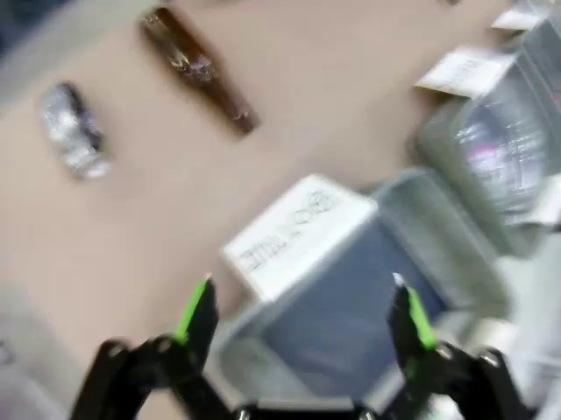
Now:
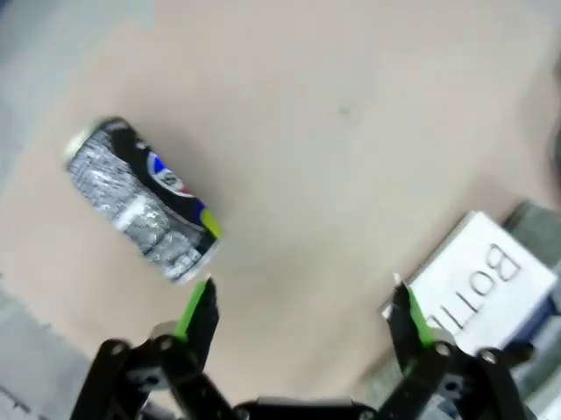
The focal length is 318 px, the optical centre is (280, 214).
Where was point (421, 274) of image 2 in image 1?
[258, 219]
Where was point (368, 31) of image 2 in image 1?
[233, 58]
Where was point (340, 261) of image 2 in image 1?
[192, 199]
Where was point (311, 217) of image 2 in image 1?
[175, 163]
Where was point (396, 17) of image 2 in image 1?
[255, 50]
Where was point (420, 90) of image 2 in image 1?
[265, 92]
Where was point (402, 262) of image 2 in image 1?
[244, 211]
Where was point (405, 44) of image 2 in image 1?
[258, 65]
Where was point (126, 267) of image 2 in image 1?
[55, 181]
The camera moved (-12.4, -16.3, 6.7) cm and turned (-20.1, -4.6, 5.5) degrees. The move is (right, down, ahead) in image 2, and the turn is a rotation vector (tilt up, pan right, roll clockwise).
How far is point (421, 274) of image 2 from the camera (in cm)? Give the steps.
Same point in image 1: (258, 219)
Lens distortion: too large to triangulate
Depth by eye ~ 25.4 cm
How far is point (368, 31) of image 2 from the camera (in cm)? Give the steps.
Same point in image 1: (233, 58)
Lens distortion: too large to triangulate
Depth by eye ~ 21.0 cm
